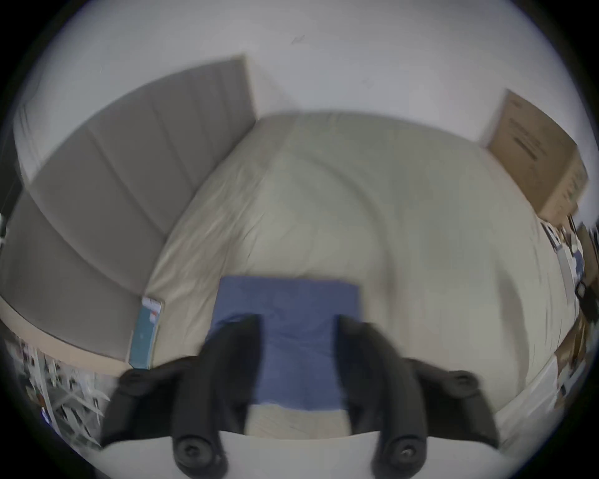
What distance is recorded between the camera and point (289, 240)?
1.126 feet

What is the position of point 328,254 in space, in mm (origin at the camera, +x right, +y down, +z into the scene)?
(51, 26, 318)

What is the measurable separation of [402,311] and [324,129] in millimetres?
702

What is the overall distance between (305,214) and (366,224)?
0.129m

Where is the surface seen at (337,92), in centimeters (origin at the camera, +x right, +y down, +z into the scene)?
(18.7, -74.3, 67.8)

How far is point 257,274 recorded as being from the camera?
1.014 feet

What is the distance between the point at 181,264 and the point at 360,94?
1024mm

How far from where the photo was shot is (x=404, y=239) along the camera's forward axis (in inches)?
12.58

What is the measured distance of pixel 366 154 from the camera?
1.662ft

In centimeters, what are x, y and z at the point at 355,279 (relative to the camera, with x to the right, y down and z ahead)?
(9.4, 6.7, 28.7)

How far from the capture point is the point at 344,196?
398 millimetres

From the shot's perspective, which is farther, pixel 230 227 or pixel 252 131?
pixel 252 131

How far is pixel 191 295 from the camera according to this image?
0.292 metres

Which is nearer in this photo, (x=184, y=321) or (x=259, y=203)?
(x=184, y=321)

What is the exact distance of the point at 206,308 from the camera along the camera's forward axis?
277 millimetres

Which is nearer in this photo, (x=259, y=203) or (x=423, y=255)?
(x=423, y=255)

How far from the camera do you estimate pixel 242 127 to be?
65.4 cm

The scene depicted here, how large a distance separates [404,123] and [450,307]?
933 millimetres

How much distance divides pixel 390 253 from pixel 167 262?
484mm

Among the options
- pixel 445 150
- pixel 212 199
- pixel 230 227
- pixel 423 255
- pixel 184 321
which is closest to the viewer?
pixel 184 321

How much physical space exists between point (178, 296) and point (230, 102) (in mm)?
688

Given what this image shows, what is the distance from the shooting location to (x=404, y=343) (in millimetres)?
215

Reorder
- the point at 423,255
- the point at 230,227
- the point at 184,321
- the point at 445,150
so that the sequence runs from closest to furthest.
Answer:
1. the point at 184,321
2. the point at 423,255
3. the point at 230,227
4. the point at 445,150
